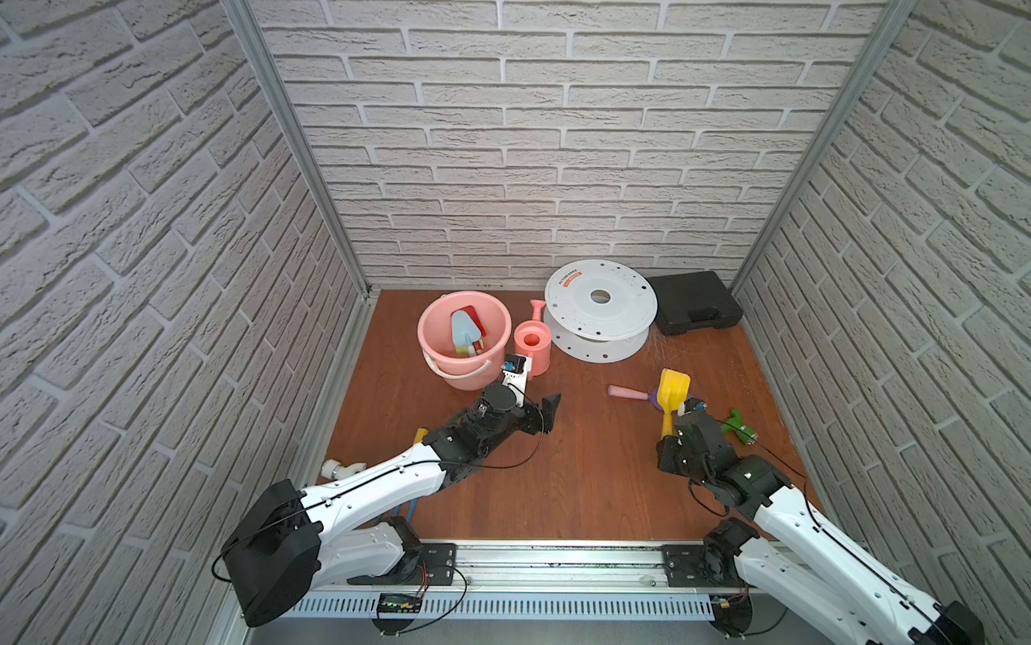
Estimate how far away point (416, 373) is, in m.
1.033
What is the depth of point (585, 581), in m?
0.744
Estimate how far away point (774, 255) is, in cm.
107.5
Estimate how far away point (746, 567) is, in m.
0.621
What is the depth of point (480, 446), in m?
0.611
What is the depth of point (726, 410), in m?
0.968
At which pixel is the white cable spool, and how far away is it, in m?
(596, 312), 1.042 m
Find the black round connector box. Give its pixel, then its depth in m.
(737, 610), 0.740 m
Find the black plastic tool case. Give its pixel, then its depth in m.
(689, 300), 1.110 m
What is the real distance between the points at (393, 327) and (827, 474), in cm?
116.2
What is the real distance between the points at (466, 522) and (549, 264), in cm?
73.7
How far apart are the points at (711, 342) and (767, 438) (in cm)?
29.0
